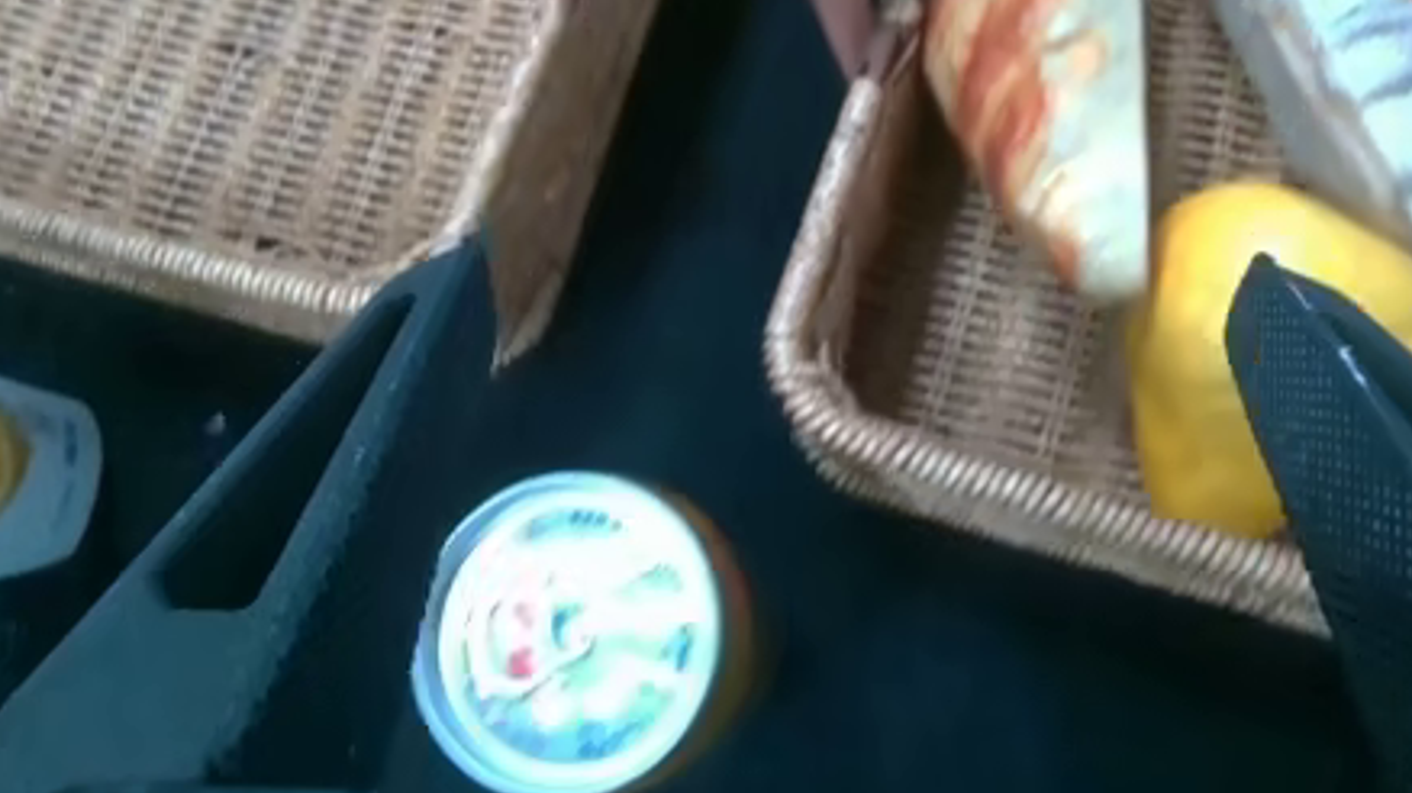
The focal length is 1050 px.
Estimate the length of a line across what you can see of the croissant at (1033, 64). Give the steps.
True size ≈ 5.2 cm
Endpoints: (927, 69), (1143, 60)
Size in the image = √((1143 - 927)² + (69 - 60)²) = 216 px
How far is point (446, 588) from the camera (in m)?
0.205
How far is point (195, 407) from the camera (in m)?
0.312
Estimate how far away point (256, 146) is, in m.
0.328
